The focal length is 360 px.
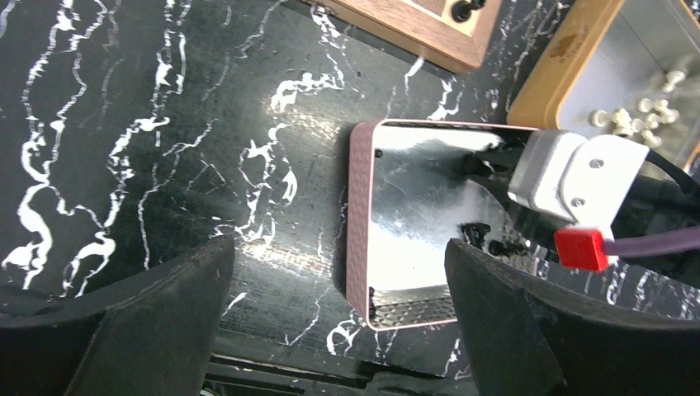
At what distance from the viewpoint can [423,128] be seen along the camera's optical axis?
1.079ft

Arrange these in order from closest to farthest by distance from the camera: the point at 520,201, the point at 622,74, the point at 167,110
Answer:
the point at 520,201
the point at 167,110
the point at 622,74

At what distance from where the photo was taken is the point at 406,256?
1.123 feet

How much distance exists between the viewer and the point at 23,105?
239 millimetres

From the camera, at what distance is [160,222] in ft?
0.905

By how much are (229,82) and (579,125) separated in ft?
1.197

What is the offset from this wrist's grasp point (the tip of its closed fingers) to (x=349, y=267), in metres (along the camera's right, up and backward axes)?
(0.008, -0.041, -0.168)

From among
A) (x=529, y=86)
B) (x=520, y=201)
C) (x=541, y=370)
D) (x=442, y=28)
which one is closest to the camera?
(x=541, y=370)

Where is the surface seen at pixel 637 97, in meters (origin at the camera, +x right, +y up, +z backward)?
(0.339, 0.120, -0.406)

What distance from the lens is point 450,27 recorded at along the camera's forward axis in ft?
0.984

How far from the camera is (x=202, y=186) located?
0.281 m

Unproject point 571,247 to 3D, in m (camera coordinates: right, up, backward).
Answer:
(0.106, -0.021, -0.164)

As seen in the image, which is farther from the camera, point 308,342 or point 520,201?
point 308,342

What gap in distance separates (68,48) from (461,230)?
0.354 metres

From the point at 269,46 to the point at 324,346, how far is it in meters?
0.267

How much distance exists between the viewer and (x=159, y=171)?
0.271 meters

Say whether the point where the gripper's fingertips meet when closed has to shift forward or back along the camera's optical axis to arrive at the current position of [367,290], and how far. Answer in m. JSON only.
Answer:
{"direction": "forward", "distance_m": 0.133}

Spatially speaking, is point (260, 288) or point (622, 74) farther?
point (622, 74)

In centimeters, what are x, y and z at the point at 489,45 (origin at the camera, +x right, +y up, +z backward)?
(14.2, 15.1, -34.3)

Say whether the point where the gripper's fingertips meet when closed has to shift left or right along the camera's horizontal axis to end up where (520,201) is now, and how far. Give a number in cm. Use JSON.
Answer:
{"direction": "right", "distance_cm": 9.8}

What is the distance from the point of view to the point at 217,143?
0.280 metres

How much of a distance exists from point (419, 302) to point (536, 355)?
0.280 meters

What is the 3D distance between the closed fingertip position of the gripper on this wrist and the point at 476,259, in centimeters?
5.7

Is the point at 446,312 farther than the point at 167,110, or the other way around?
the point at 446,312

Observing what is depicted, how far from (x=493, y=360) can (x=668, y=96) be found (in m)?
0.486

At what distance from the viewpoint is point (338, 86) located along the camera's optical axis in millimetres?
303

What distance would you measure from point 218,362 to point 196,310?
0.234 m
